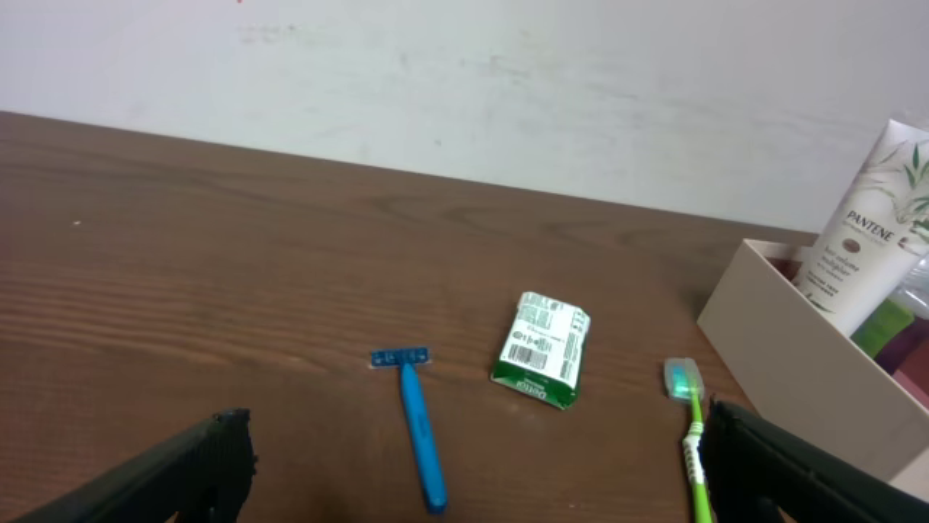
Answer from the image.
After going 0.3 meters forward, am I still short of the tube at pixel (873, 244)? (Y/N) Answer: N
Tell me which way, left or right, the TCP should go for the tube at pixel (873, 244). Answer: Right
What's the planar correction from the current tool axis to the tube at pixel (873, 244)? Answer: 0.259 meters to the right / 0.049 meters down
